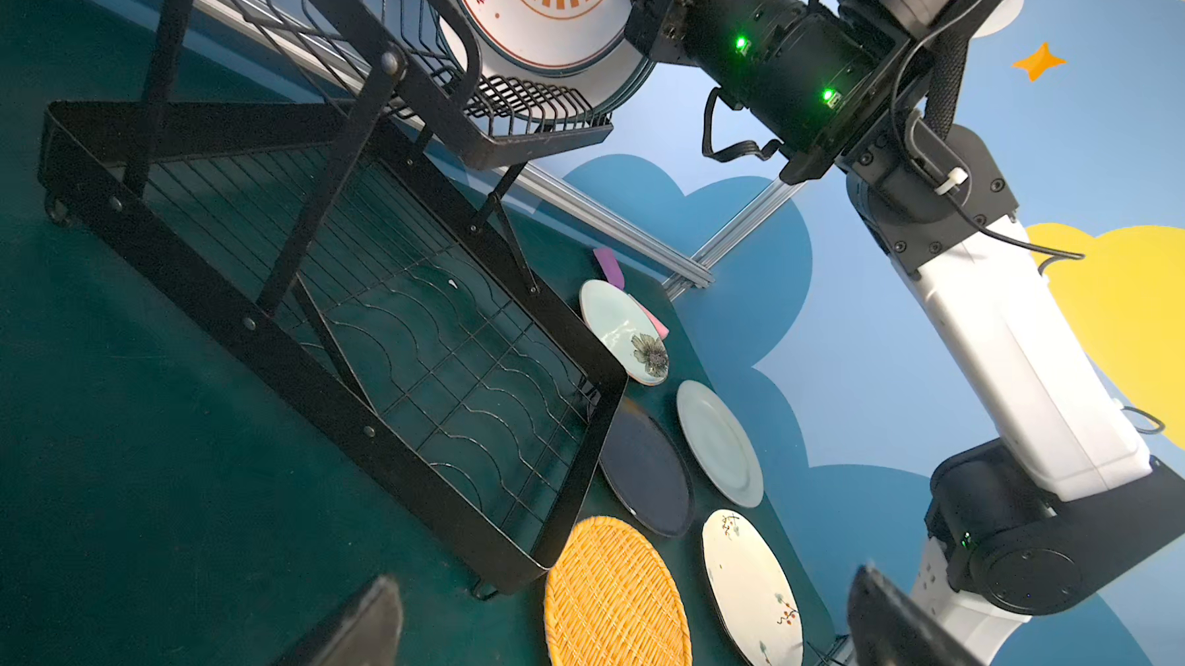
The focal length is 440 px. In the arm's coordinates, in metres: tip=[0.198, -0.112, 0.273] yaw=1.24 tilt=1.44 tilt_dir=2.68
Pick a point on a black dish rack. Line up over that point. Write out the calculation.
Black dish rack: at (477, 434)
Going straight down, the gripper lands: below the image
Error right in the image: about 0.054 m
Error up in the image: about 0.235 m
Image right, in the arm's axes = (cos(yaw), sin(yaw)) = (cos(1.24), sin(1.24)) = (0.325, 0.946)
Image up, in the arm's axes = (-sin(yaw), cos(yaw)) = (-0.946, 0.325)
Move = error right * image right + error up * image up = 0.054 * (0.325, 0.946) + 0.235 * (-0.946, 0.325) = (-0.205, 0.127) m
Target = tip + move = (0.198, -0.112) + (-0.205, 0.127) = (-0.007, 0.015) m
Distance to move = sqrt((-0.205)^2 + 0.127^2) = 0.241 m
Lined up to begin with (within 0.02 m)? 0.241 >= 0.02, so no
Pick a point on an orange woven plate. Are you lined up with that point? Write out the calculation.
Orange woven plate: at (617, 634)
Going straight down, the gripper lands: below the image
Error right in the image: about 0.235 m
Error up in the image: about 0.124 m
Image right, in the arm's axes = (cos(yaw), sin(yaw)) = (cos(1.24), sin(1.24)) = (0.325, 0.946)
Image up, in the arm's axes = (-sin(yaw), cos(yaw)) = (-0.946, 0.325)
Move = error right * image right + error up * image up = 0.235 * (0.325, 0.946) + 0.124 * (-0.946, 0.325) = (-0.041, 0.263) m
Target = tip + move = (0.198, -0.112) + (-0.041, 0.263) = (0.157, 0.151) m
Distance to move = sqrt((-0.041)^2 + 0.263^2) = 0.266 m
Lined up (within 0.02 m)? 0.266 >= 0.02, so no
